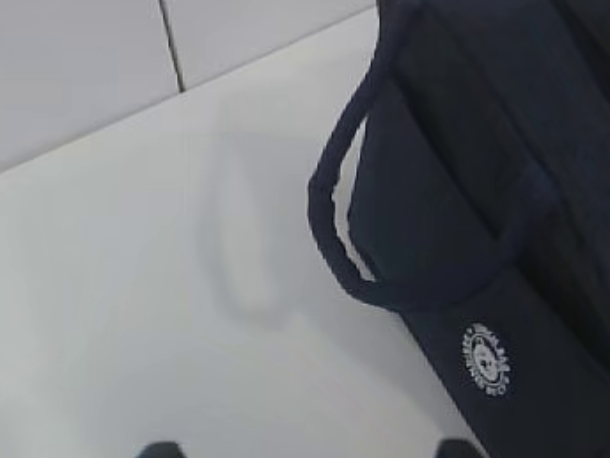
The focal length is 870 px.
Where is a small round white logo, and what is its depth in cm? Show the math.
Position in the image: (484, 354)
Endpoints: (470, 328), (503, 394)
Size in pixels = √((503 − 470)² + (394 − 328)²) = 74 px
Real size ≈ 3.1 cm
Depth = focal length × real size ÷ size in pixels = 870 × 3.1 ÷ 74 = 36.4 cm
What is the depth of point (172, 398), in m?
0.469
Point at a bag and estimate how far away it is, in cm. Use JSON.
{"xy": [598, 208], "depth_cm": 29.0}
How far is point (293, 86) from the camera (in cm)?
61.0
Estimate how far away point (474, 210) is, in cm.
34.8
